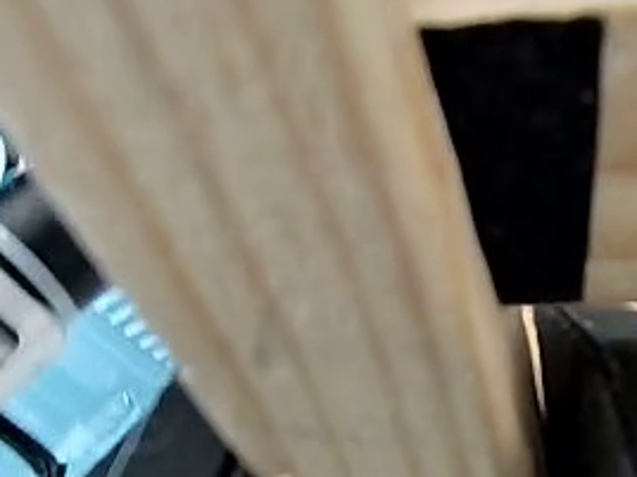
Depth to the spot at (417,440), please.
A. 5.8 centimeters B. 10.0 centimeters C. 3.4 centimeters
A
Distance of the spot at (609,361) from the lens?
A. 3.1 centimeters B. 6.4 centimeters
B
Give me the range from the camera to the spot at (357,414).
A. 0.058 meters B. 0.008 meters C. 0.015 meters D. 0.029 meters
A
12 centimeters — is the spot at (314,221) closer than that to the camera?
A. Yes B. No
A
